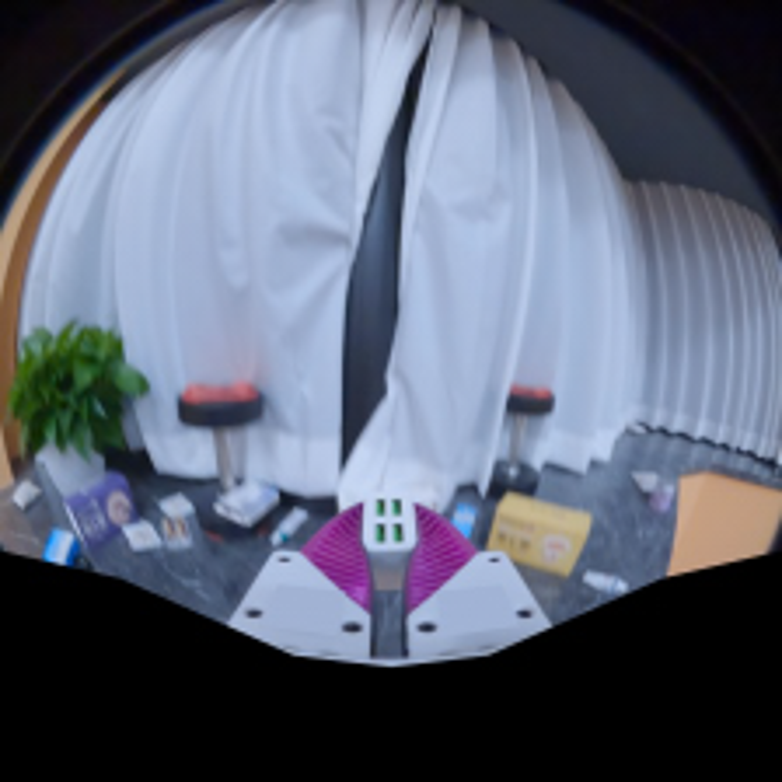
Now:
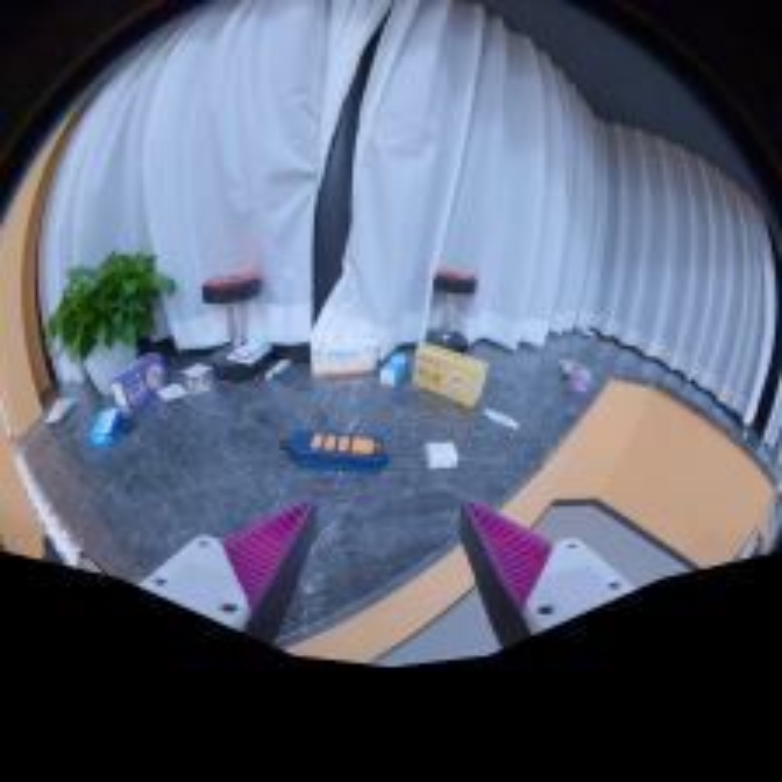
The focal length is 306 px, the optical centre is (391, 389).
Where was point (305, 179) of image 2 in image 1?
[334, 243]
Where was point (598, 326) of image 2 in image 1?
[646, 419]
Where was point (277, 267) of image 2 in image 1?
[289, 379]
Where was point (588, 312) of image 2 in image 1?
[635, 405]
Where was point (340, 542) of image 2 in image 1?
out of view
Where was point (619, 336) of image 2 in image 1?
[668, 425]
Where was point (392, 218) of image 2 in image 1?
[460, 311]
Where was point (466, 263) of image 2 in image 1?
[536, 373]
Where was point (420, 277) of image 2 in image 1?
[490, 397]
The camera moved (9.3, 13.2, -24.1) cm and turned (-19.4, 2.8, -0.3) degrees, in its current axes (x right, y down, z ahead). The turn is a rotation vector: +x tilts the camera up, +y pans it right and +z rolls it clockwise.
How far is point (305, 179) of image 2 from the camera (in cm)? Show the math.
Same point in image 1: (334, 243)
Lens distortion: too large to triangulate
Estimated depth ≈ 58.6 cm
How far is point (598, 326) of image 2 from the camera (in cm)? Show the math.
Same point in image 1: (646, 419)
Lens distortion: too large to triangulate
Estimated depth ≈ 160.9 cm
